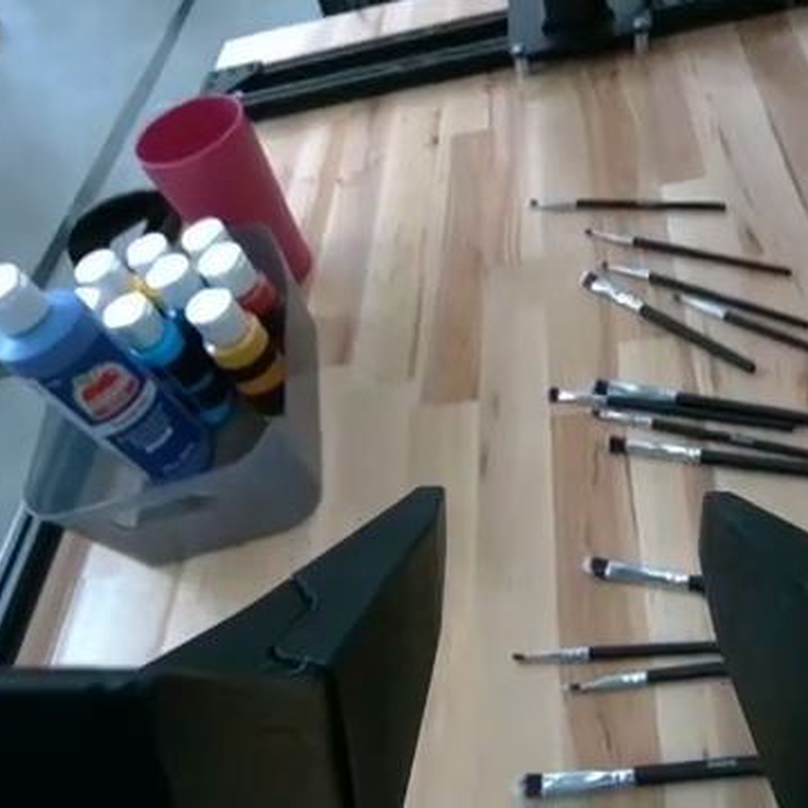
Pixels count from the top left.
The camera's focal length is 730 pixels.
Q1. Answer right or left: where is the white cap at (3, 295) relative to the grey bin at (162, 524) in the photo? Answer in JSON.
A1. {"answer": "left"}

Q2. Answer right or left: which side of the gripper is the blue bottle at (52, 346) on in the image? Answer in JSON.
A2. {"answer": "left"}

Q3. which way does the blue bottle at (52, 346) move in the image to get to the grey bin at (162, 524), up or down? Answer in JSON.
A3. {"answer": "down"}

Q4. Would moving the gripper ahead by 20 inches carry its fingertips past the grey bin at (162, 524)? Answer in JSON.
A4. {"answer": true}

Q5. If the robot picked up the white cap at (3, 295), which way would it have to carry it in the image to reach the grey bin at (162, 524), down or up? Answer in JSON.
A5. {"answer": "down"}

